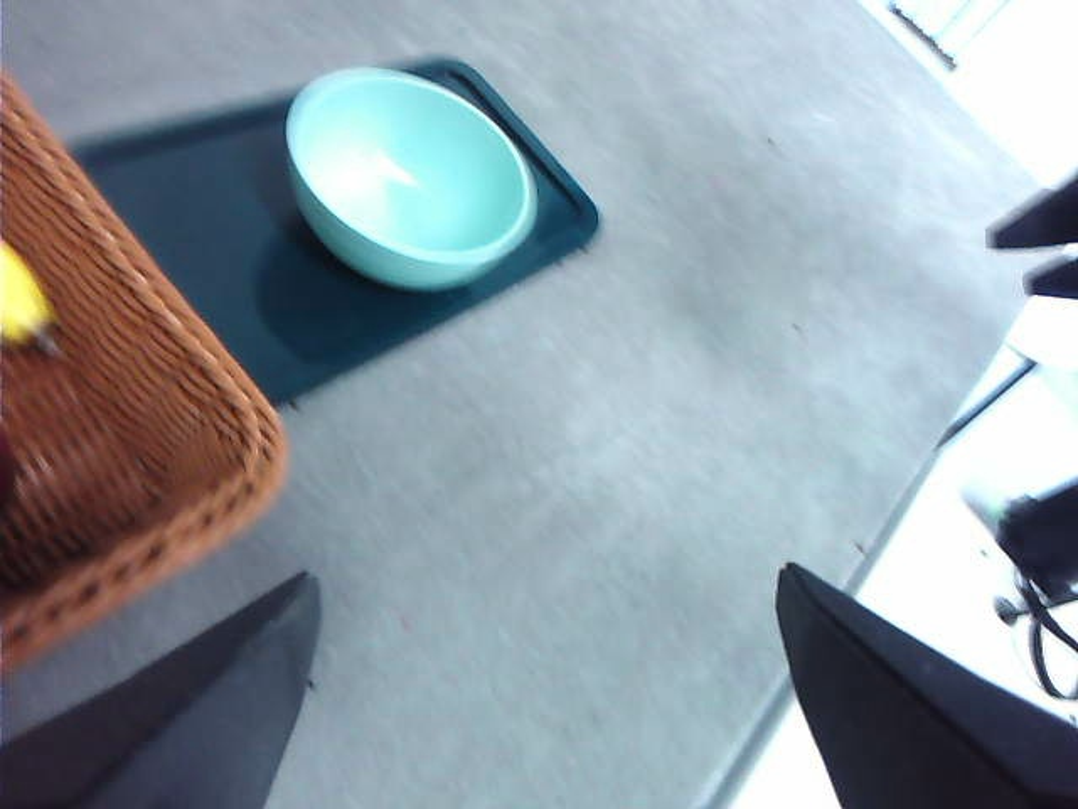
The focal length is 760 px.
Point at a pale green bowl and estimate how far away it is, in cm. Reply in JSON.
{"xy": [416, 192], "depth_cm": 43.5}
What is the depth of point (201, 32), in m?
0.439
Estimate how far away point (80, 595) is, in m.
0.226
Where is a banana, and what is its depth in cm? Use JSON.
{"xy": [27, 319], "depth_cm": 27.5}
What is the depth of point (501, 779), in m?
0.312
